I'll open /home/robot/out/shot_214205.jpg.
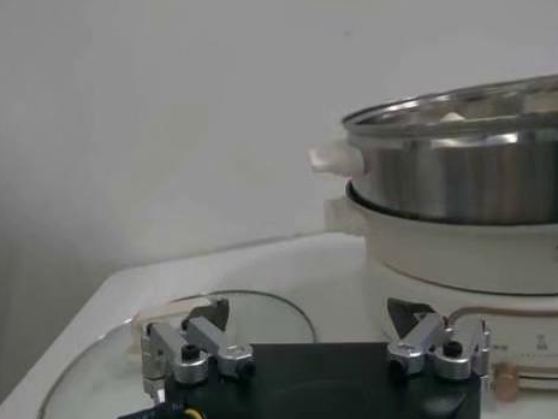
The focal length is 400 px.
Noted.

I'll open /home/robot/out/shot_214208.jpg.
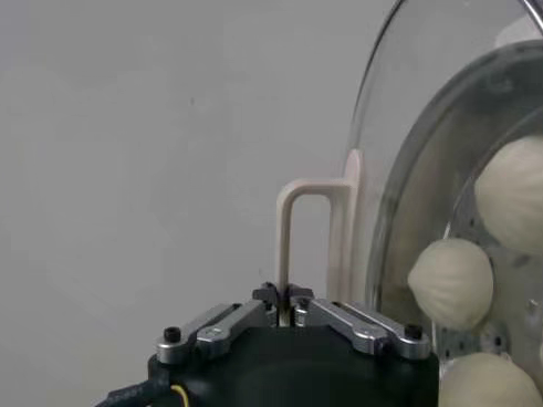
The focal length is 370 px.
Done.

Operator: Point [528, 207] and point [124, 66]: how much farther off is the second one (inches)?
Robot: 11.7 inches
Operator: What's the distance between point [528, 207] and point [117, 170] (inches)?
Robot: 19.1 inches
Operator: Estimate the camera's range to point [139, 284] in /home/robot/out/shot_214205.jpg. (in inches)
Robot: 26.0 inches
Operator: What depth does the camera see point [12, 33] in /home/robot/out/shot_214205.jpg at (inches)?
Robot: 24.3 inches
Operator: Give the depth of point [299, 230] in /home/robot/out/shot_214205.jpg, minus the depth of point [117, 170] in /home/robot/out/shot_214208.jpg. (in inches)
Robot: 8.1 inches
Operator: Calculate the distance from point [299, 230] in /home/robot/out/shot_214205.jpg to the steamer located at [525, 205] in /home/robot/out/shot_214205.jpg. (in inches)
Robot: 19.3 inches
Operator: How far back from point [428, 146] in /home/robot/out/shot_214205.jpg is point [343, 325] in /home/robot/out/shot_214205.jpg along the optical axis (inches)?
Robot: 6.4 inches
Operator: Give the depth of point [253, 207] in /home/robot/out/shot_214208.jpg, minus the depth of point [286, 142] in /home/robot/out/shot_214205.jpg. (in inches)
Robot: -5.8 inches
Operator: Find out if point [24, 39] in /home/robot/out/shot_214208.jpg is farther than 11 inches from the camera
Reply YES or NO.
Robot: YES
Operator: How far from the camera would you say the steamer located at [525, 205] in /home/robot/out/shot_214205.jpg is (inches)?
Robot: 10.1 inches
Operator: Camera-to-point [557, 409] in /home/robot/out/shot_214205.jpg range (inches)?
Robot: 11.5 inches
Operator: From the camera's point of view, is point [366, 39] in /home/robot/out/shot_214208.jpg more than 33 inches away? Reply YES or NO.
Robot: NO
